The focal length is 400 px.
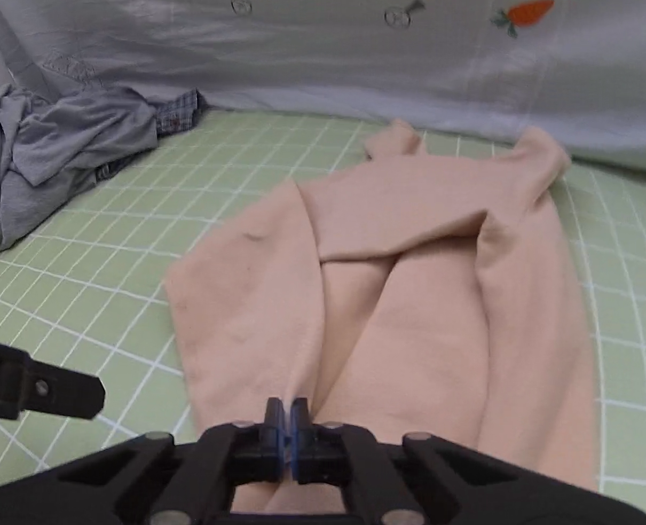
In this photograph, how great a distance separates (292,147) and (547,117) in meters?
0.282

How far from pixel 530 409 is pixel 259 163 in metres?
0.337

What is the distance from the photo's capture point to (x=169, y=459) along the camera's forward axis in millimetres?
76

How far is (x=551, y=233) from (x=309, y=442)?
0.212 meters

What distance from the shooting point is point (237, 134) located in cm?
46.7

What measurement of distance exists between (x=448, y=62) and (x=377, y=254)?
11.24 inches

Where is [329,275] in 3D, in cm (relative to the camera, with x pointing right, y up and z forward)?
(0.4, -0.7, 23.0)

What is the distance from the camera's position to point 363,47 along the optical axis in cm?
41.2

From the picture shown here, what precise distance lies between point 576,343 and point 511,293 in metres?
0.047

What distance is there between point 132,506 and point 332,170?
34.4 centimetres

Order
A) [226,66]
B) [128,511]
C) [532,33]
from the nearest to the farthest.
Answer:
[128,511]
[532,33]
[226,66]

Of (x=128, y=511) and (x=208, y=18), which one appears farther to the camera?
(x=208, y=18)

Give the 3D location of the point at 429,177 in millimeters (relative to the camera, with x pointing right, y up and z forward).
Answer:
(80, 65, 288)

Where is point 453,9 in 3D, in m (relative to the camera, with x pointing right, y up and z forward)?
(0.140, 0.266, 0.338)

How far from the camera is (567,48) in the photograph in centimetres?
30.2

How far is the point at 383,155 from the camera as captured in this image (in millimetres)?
333

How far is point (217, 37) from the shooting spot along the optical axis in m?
0.462

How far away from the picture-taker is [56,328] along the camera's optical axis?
0.853 ft

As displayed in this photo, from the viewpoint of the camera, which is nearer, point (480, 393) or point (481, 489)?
point (481, 489)

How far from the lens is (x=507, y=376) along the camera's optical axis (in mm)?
178

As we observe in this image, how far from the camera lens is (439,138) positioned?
1.326 ft

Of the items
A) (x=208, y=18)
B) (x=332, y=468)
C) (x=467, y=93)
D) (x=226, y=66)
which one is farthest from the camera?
(x=226, y=66)

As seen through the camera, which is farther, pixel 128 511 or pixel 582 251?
pixel 582 251
